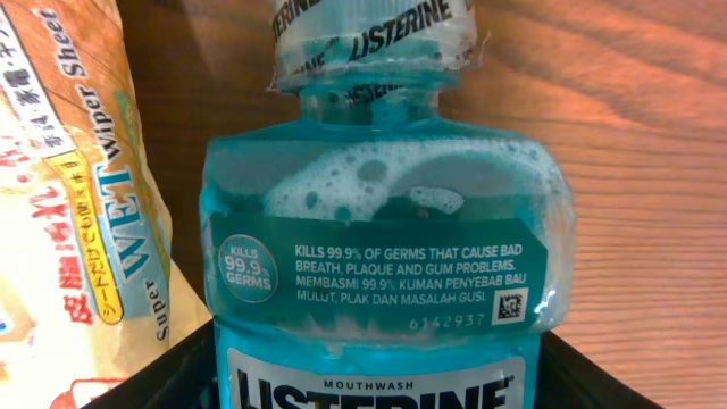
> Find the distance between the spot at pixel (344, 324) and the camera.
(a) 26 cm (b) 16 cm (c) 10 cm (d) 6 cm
(d) 6 cm
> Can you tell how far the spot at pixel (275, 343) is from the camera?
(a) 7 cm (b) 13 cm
(a) 7 cm
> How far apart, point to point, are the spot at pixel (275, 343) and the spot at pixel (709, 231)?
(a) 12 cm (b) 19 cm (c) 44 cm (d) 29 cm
(b) 19 cm
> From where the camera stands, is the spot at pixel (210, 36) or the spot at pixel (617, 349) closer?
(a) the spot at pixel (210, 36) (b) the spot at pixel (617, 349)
(a) the spot at pixel (210, 36)
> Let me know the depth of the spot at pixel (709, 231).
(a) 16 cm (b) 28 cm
(a) 16 cm
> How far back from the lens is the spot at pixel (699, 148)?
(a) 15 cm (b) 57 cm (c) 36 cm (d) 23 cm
(a) 15 cm
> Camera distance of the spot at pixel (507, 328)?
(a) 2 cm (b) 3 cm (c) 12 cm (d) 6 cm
(d) 6 cm
